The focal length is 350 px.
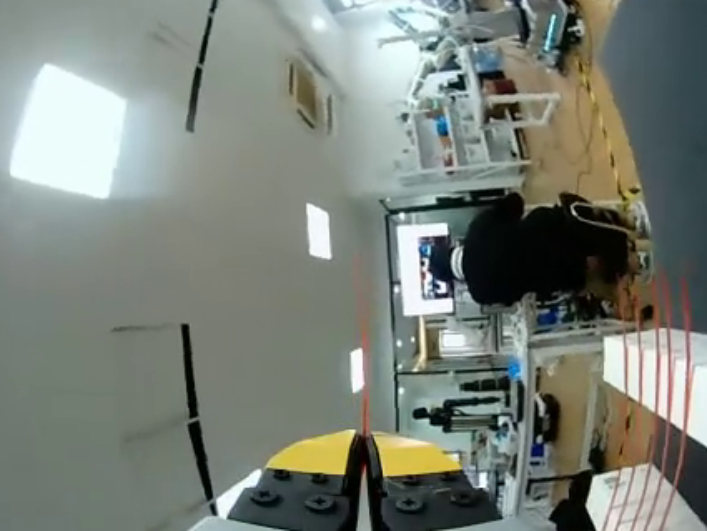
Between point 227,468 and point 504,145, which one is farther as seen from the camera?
point 504,145

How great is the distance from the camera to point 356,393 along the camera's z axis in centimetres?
469.6

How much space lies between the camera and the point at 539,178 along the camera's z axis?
140.05 inches

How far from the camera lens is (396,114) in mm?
4774

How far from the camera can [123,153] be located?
5.036ft

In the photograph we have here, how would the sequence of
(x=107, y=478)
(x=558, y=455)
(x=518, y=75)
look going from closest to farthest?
1. (x=107, y=478)
2. (x=558, y=455)
3. (x=518, y=75)

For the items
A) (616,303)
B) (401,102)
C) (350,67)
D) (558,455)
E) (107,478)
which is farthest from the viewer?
(350,67)

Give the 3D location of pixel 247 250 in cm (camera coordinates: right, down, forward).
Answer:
(-82.8, -12.1, 264.4)

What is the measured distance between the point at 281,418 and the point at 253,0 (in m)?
4.110

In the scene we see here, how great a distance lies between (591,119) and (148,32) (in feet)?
9.741

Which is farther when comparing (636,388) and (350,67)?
(350,67)

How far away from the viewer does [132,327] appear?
5.042 feet

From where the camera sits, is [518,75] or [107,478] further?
[518,75]

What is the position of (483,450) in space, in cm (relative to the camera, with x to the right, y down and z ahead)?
(183.2, 260.6, 423.0)

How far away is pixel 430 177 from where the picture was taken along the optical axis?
15.110 ft

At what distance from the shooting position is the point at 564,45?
181.4 cm

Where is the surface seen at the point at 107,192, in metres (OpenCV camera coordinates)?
(-1.224, -0.378, 1.405)

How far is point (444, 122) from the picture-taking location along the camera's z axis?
14.256ft

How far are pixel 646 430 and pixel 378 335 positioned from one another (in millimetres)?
4724

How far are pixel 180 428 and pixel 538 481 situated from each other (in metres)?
2.532

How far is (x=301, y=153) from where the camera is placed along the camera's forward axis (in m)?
3.709

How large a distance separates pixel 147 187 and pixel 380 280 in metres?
4.614

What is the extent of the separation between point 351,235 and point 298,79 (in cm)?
232.1
